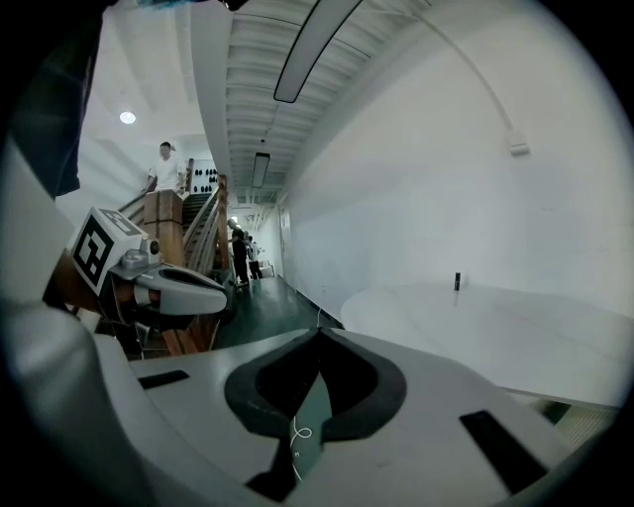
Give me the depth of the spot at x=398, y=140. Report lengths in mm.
741 mm
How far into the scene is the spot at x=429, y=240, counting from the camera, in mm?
683 mm
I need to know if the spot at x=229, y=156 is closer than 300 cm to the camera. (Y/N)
Y
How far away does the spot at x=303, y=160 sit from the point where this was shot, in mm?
2140 mm
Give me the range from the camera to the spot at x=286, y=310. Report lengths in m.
2.25 m
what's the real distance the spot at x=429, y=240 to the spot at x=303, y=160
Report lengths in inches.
86 in
